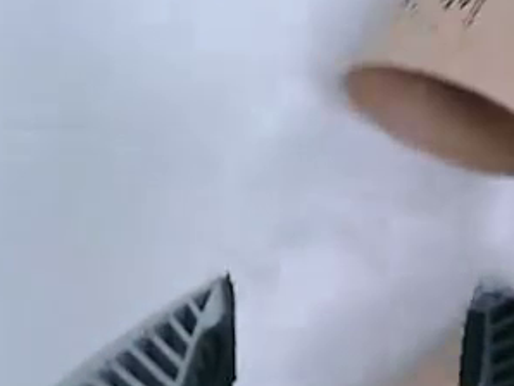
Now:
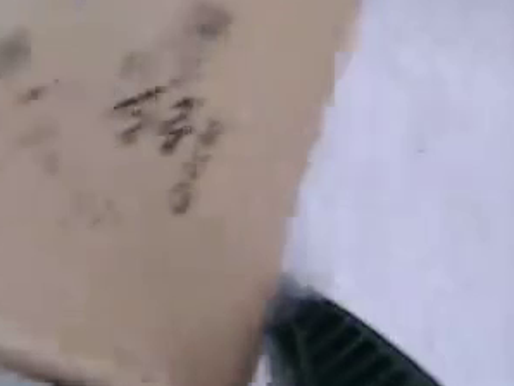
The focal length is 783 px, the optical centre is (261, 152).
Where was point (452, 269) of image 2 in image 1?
out of view
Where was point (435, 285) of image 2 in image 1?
hidden
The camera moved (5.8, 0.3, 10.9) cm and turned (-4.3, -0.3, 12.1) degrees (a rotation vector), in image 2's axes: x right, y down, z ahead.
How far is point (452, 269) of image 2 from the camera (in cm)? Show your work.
In image 1: out of view, so can't triangulate
Estimated depth ≈ 14.2 cm
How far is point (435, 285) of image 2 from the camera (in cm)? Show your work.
In image 1: hidden, so can't triangulate
Estimated depth ≈ 14.2 cm
